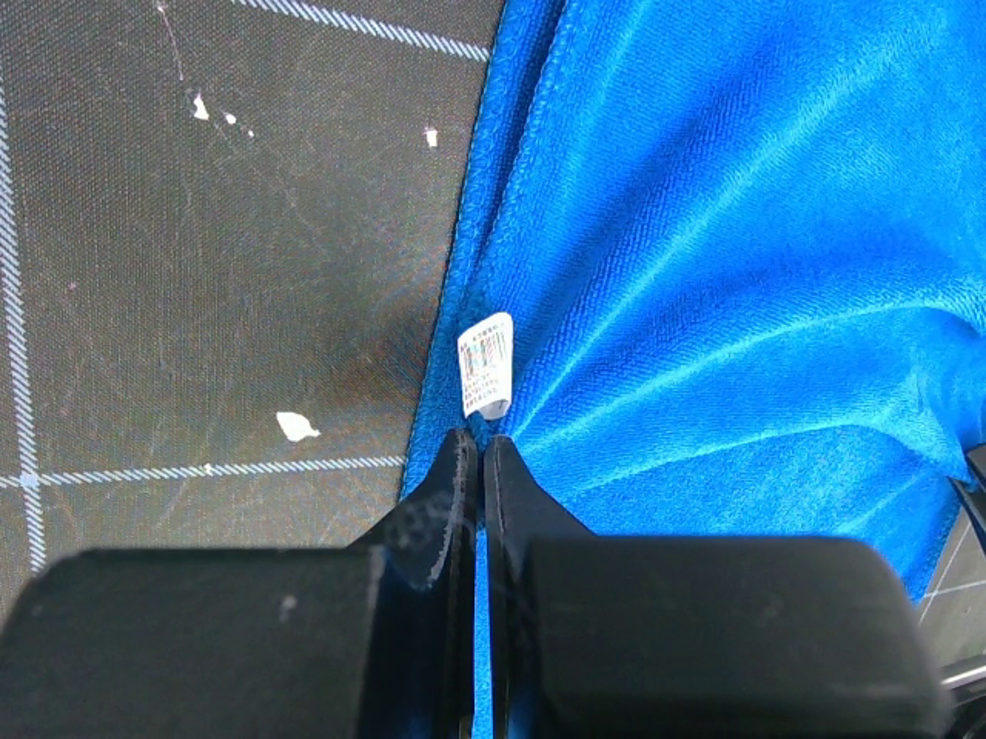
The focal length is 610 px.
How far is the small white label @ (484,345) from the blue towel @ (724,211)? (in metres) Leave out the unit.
0.086

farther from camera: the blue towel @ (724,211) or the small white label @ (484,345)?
blue towel

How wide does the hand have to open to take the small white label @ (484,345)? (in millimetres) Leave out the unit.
12

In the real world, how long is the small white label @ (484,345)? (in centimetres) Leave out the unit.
2.3

